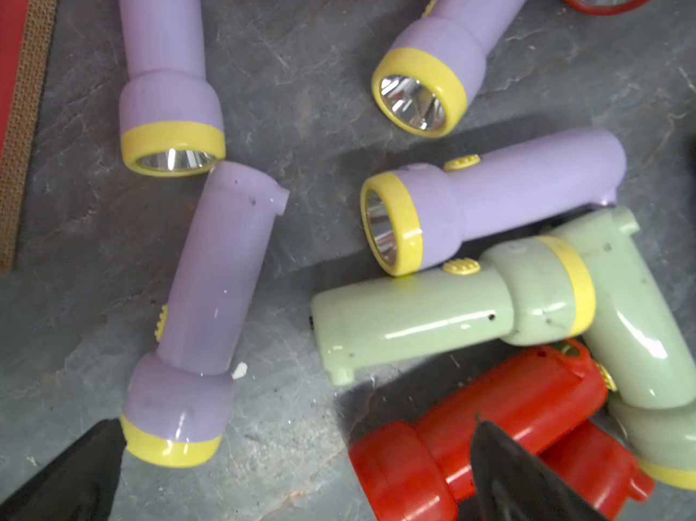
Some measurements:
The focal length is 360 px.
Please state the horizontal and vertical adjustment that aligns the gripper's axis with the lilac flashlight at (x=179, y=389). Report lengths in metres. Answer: Move 0.05 m to the left and 0.04 m down.
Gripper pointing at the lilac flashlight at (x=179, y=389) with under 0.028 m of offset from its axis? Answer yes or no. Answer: no
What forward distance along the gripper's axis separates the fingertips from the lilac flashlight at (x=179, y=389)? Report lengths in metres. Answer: Roughly 0.04 m ahead of the tips.
